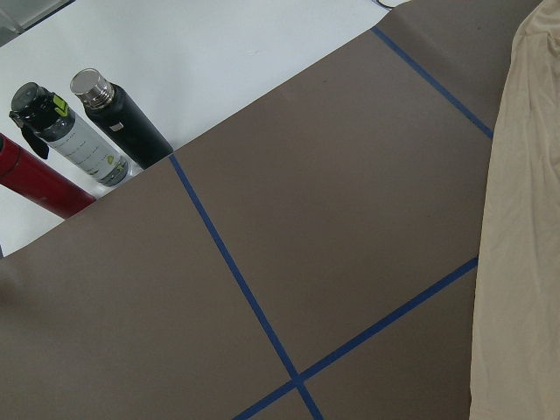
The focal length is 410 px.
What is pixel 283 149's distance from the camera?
0.63m

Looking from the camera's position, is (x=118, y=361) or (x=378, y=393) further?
(x=118, y=361)

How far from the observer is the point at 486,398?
443 millimetres

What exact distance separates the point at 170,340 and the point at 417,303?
0.33 m

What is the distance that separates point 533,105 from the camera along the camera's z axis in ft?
1.86

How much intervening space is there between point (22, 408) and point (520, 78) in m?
0.84

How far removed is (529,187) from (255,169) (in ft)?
1.23

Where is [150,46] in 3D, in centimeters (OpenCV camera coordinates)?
(-29.7, -37.8, 92.8)

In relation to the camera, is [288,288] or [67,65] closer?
[288,288]

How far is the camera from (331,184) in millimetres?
588

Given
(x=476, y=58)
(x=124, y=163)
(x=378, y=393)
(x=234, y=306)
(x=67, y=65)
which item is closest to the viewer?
(x=378, y=393)

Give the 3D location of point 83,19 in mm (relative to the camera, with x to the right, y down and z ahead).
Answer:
(-494, -484, 1017)

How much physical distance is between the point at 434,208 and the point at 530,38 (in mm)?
307

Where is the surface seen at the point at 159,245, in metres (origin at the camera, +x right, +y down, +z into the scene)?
(-0.180, 0.049, 0.607)

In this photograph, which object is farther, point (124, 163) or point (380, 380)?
point (124, 163)

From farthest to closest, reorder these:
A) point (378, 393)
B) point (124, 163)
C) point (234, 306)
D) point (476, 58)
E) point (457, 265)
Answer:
1. point (124, 163)
2. point (476, 58)
3. point (234, 306)
4. point (457, 265)
5. point (378, 393)

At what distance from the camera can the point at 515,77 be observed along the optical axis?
1.930ft

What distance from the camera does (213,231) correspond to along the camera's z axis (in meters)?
0.60

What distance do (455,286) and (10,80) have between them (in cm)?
107.7

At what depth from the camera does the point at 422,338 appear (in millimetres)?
484

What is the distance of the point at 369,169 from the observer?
1.917 ft

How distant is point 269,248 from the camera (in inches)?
22.41

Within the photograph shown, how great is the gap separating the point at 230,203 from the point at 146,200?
141mm
